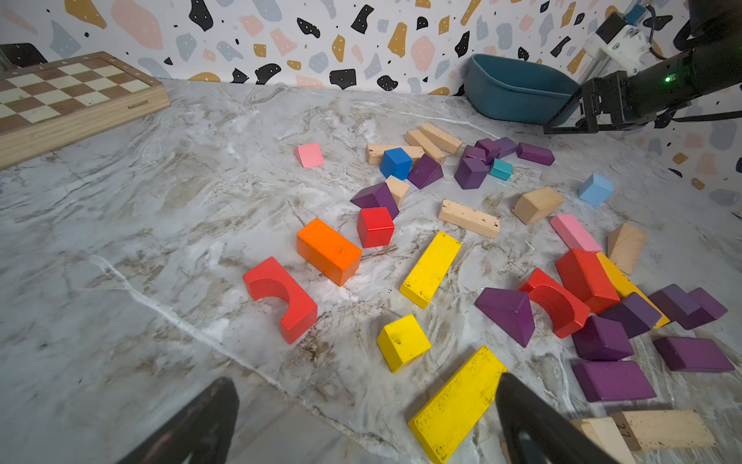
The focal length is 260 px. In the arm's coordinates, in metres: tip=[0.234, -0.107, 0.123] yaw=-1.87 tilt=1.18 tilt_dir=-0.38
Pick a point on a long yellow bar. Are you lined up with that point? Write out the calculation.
Long yellow bar: at (456, 401)
Spot straight below the gripper: (338, 428)
Gap right in the image ≈ 0.083 m
Gap up in the image ≈ 0.015 m
Image right, in the arm's axes = (cos(yaw), sin(yaw)) = (cos(-1.87), sin(-1.87)) = (-0.295, -0.956)
Image up, in the arm's axes = (-sin(yaw), cos(yaw)) = (0.956, -0.295)
Move = gap right × image right + gap up × image up = 0.083 × (-0.295, -0.956) + 0.015 × (0.956, -0.295) = (-0.010, -0.084) m
Goal = tip + move = (0.234, -0.107) + (-0.010, -0.084) = (0.224, -0.191) m
Distance to move = √((-0.010)² + (-0.084)²) = 0.085 m
Lined up (within 0.02 m)? 0.085 ≥ 0.02, so no
